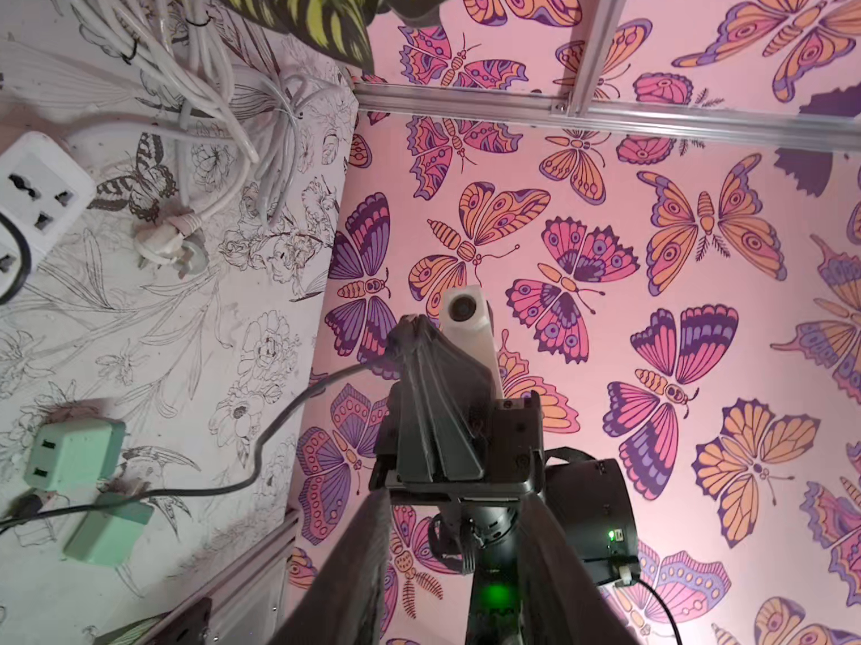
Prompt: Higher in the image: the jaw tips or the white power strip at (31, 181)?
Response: The white power strip at (31, 181).

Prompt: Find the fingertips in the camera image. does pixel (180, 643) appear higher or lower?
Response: Lower.

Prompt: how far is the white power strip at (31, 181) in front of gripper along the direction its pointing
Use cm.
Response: Approximately 17.1 centimetres.

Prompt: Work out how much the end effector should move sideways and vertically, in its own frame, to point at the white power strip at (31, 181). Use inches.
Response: Left 10.0 inches / up 1.7 inches.

